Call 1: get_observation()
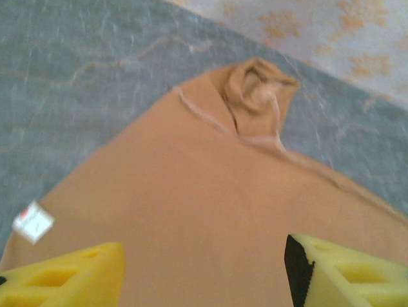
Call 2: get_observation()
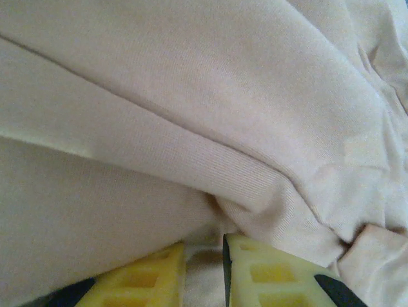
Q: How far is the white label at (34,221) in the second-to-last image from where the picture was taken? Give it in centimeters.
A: 26.3
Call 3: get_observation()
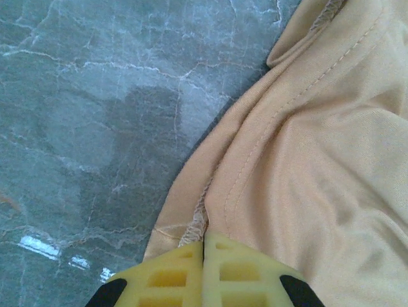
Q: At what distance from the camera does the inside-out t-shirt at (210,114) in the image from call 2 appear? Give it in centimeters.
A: 7.4
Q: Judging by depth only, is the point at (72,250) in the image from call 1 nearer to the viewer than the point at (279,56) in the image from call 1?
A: yep
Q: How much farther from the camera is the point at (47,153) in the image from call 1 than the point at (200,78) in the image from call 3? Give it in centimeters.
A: 17.5
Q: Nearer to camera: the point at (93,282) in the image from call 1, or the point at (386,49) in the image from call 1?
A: point at (93,282) in the image from call 1
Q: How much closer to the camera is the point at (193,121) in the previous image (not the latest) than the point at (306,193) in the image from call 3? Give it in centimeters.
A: 4.8
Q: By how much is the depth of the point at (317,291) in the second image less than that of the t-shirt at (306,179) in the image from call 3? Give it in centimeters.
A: 5.9
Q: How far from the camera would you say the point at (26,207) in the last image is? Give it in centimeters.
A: 9.7
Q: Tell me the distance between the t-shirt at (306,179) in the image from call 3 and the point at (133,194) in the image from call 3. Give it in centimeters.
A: 7.9
